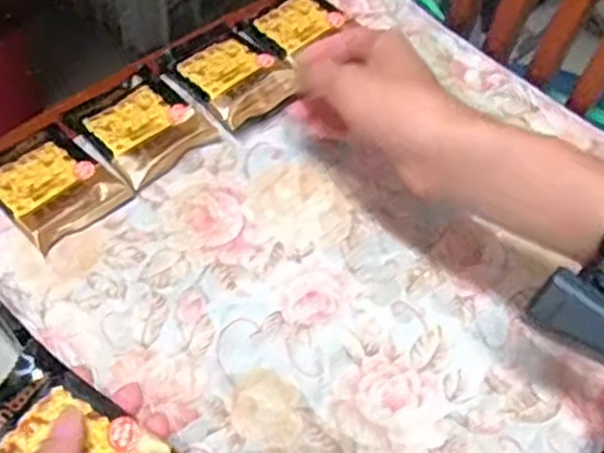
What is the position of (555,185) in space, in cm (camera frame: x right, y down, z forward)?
(12.6, -2.0, 37.6)

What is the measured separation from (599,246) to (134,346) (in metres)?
0.266

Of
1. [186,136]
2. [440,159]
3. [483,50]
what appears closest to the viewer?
[440,159]

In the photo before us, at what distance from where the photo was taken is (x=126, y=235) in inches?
19.39

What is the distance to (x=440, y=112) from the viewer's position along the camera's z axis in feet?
1.321

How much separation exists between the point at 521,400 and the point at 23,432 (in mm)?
296

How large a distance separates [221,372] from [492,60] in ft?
1.157

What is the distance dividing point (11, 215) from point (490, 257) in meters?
0.323

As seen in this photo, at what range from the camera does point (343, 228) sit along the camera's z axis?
0.520 m

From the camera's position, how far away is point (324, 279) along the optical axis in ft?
1.628

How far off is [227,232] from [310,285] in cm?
6.8

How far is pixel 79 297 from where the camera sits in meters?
0.460

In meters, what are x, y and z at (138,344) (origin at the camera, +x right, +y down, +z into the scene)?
(-0.100, 0.072, 0.450)

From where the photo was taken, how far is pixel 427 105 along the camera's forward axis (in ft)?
1.334

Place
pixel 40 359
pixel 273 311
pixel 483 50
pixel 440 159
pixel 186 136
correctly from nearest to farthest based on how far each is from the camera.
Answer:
pixel 40 359, pixel 440 159, pixel 273 311, pixel 186 136, pixel 483 50

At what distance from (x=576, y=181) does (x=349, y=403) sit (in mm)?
183

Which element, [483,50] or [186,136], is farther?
[483,50]

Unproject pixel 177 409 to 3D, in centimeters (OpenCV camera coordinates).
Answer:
(-7.2, 10.7, 43.0)

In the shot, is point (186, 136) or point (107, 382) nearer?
point (107, 382)

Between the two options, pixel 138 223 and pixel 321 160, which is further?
pixel 321 160

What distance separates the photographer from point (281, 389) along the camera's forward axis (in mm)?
448

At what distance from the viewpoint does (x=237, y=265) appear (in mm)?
492

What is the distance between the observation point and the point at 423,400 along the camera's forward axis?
1.499 feet
